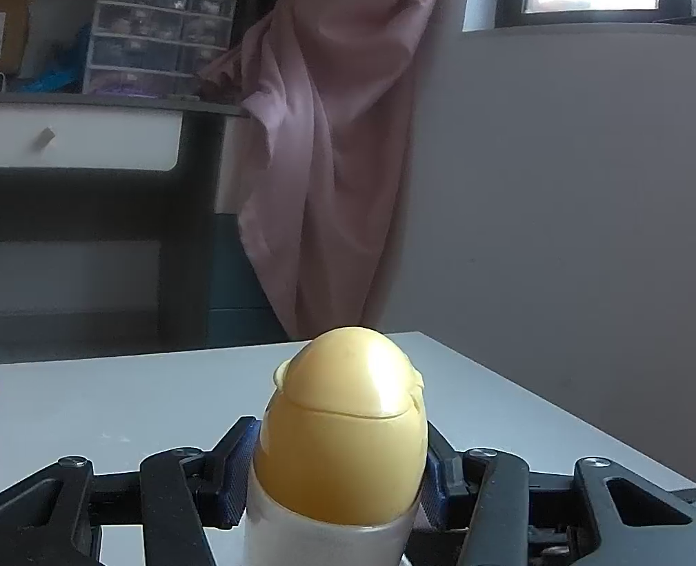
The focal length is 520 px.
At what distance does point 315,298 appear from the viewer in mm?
1238

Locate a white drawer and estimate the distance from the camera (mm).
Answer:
(50,146), 912 mm

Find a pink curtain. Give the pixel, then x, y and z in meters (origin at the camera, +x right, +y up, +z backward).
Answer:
(339, 105), at (-0.018, 0.406, -1.154)

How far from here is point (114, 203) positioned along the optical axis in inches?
57.24

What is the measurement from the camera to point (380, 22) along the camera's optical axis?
111.2 cm

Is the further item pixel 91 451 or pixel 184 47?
pixel 184 47

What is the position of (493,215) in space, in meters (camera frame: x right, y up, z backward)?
(0.285, 0.133, -1.000)

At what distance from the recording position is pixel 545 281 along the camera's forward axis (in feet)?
2.966

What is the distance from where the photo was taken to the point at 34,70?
46.49 inches

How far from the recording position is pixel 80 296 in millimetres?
1474

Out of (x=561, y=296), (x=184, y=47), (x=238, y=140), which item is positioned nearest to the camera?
(x=561, y=296)

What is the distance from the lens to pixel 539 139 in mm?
905

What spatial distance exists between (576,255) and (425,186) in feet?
1.343

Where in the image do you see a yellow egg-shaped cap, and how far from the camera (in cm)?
[343,426], 10.4 cm

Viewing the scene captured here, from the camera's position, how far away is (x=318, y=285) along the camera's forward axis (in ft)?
4.012

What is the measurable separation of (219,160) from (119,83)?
402 millimetres

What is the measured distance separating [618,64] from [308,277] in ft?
2.669

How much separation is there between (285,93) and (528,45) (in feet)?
1.768

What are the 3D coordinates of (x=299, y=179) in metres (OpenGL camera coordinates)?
(-0.106, 0.228, -1.138)

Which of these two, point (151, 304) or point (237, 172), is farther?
point (151, 304)
